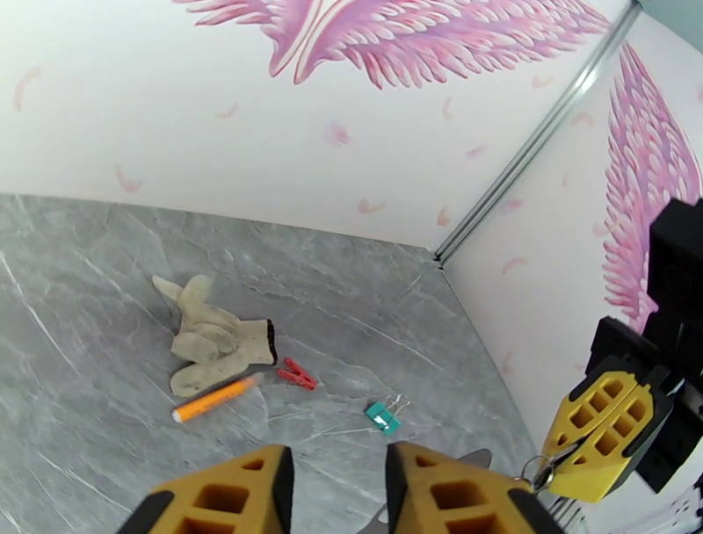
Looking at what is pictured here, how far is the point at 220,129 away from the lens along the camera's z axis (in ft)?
1.738

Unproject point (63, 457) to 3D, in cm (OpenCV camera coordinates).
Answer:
(-29.3, 19.0, 25.4)

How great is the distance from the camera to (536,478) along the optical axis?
0.126 metres

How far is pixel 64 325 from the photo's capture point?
0.351 meters

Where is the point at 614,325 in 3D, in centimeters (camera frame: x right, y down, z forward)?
(16.1, 3.0, 17.1)

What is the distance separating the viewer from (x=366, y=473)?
1.436 feet

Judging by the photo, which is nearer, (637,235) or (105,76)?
(105,76)

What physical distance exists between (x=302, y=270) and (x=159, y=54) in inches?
17.33

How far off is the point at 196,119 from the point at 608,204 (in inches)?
32.81

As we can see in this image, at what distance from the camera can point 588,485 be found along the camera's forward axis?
11.5cm

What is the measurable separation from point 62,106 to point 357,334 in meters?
0.614

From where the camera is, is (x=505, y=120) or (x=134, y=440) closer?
(x=134, y=440)

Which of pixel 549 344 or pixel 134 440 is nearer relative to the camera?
pixel 134 440

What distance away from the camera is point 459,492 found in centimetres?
7.1

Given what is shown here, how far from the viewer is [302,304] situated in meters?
0.597

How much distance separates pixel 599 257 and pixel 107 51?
98.3 centimetres

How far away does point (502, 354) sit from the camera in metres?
0.836

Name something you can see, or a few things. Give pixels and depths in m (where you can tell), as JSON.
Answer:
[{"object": "small ring", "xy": [534, 472]}, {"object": "pale glove", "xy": [211, 337], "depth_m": 0.425}, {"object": "orange pen", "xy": [215, 398], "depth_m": 0.396}, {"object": "red clip", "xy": [296, 374], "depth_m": 0.484}, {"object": "teal binder clip", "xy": [382, 417], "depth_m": 0.503}]
